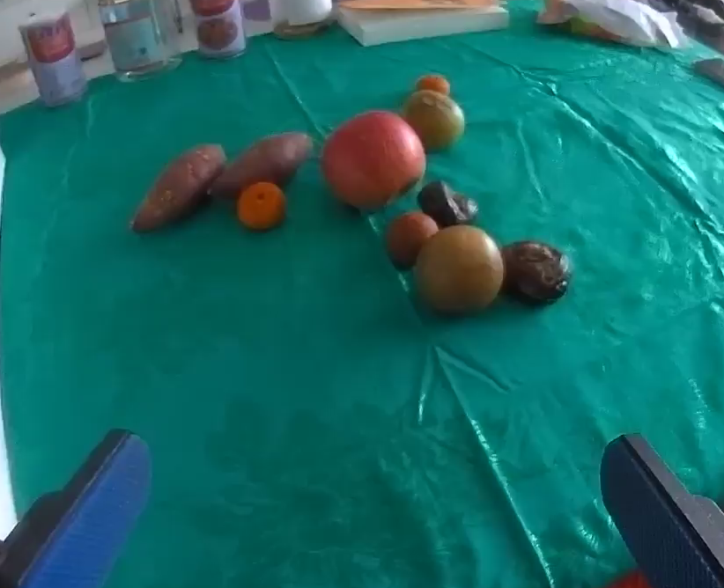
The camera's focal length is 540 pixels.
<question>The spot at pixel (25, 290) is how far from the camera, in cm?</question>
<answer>Around 33.9cm.</answer>
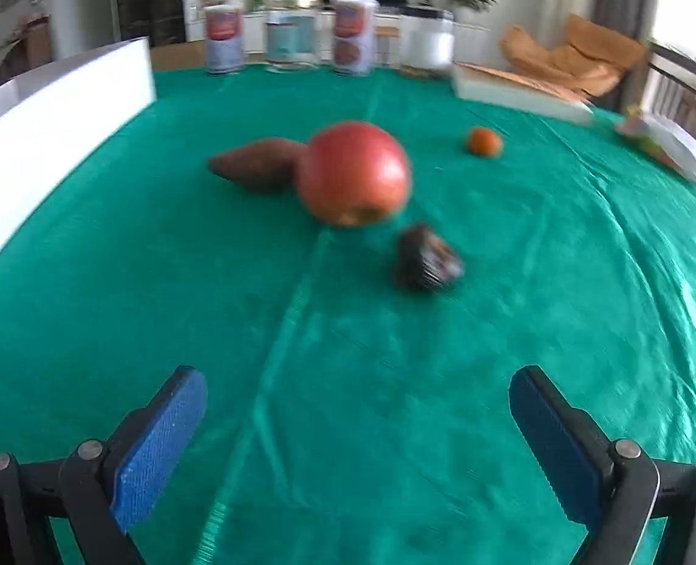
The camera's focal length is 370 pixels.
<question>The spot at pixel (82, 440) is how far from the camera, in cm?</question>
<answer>Around 12.6cm.</answer>
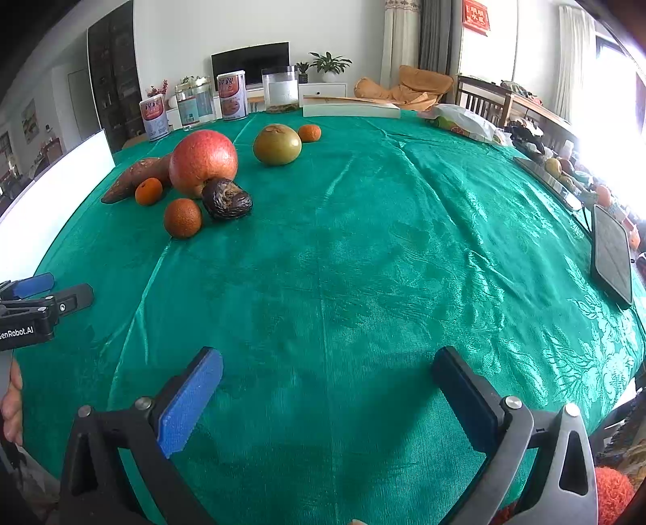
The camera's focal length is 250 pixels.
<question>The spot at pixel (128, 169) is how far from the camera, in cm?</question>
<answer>Around 21.7cm.</answer>
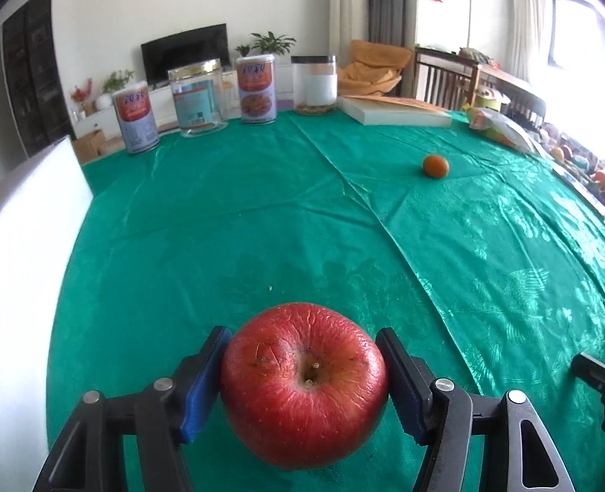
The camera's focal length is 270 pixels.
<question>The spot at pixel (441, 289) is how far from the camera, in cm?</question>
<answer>Around 16.8cm.</answer>
